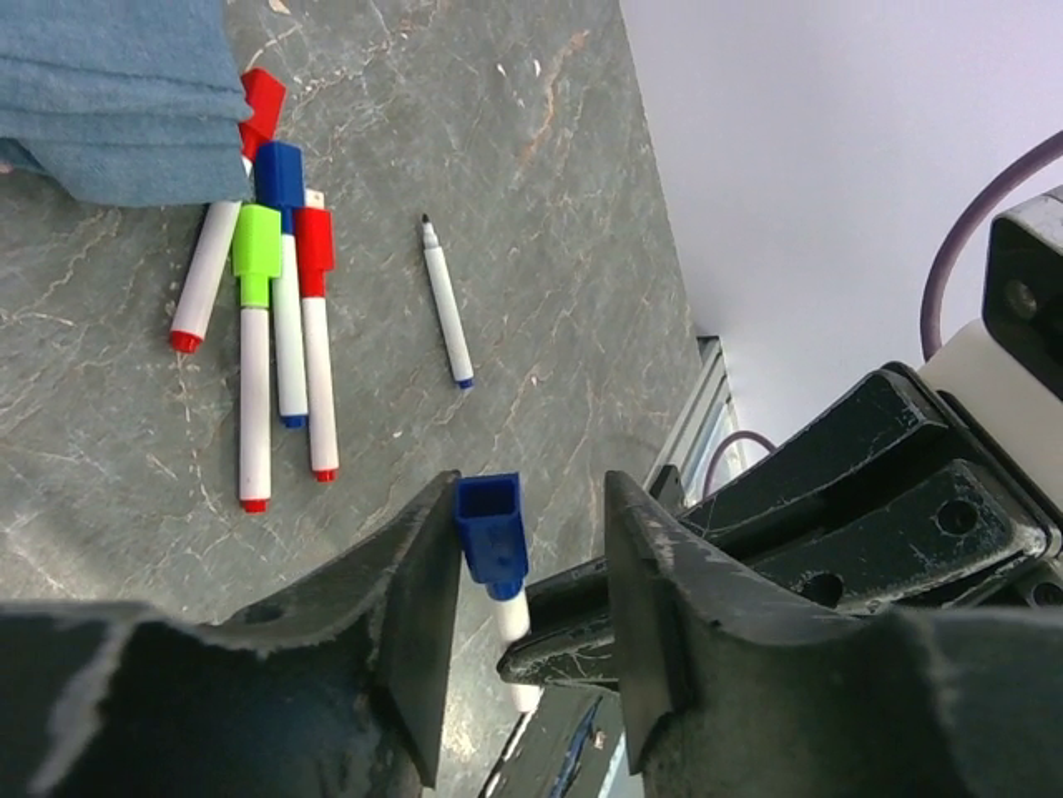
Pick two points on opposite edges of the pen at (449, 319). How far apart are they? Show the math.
Real size ≈ 8.7 cm
Edges: (425, 215), (466, 388)
Size in pixels = sqrt((466 - 425)^2 + (388 - 215)^2) = 178 px
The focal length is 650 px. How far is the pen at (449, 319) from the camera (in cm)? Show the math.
Depth = focal length * real size / size in pixels = 650 * 8.7 / 178 = 31.8 cm
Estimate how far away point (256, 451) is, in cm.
22.4
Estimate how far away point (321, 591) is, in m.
0.081
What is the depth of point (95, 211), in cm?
19.0
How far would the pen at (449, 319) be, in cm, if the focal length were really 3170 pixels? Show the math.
Depth = focal length * real size / size in pixels = 3170 * 8.7 / 178 = 154.9 cm
